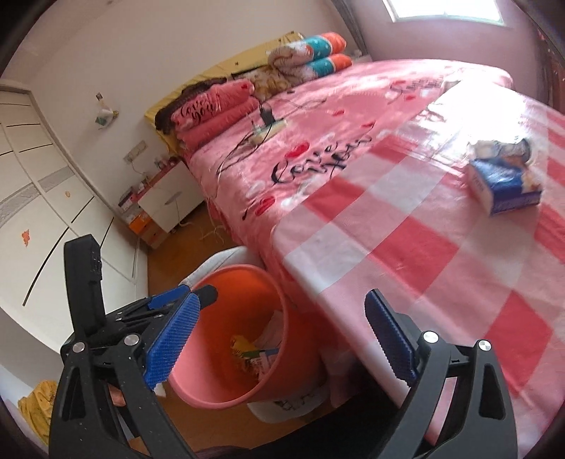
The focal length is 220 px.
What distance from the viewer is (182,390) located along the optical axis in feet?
0.673

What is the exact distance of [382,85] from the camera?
2.391 feet

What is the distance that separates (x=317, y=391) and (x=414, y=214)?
1.273 ft

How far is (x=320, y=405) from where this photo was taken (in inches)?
14.69

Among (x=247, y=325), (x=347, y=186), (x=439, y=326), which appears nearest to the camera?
(x=439, y=326)

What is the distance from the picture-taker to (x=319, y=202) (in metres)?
0.238

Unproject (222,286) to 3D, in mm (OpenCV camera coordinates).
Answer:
(-104, 89, 348)

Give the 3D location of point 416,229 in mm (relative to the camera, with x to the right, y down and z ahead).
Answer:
(111, -4, 159)

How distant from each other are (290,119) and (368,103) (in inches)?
14.46

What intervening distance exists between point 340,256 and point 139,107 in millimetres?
2200

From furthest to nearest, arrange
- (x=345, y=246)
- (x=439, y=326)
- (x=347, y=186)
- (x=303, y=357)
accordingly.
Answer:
(x=303, y=357)
(x=347, y=186)
(x=345, y=246)
(x=439, y=326)

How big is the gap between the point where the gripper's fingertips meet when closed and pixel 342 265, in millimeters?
65

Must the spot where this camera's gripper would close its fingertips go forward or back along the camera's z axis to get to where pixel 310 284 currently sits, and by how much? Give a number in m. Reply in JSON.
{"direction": "forward", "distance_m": 0.046}

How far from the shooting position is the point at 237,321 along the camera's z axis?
0.385 metres

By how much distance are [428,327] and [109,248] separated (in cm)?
184.3

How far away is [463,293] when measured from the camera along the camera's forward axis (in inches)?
4.25

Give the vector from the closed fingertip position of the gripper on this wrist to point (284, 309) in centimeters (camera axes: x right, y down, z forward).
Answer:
(-0.1, 5.2, 11.2)

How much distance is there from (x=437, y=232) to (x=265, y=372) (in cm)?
31.9

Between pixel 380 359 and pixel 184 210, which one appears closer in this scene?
pixel 380 359

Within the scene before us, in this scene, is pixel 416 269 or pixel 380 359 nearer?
pixel 380 359

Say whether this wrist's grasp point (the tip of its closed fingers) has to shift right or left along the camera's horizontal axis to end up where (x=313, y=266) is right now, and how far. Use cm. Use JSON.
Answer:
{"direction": "right", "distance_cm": 2.4}

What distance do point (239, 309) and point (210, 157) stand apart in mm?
895

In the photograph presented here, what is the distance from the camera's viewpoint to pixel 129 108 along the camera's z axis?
4.487 feet

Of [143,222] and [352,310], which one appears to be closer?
[352,310]

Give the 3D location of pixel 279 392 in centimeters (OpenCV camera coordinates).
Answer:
(-0.7, 21.8, 24.1)

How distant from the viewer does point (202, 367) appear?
11.36 inches

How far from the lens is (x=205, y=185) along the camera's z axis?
95.3 centimetres
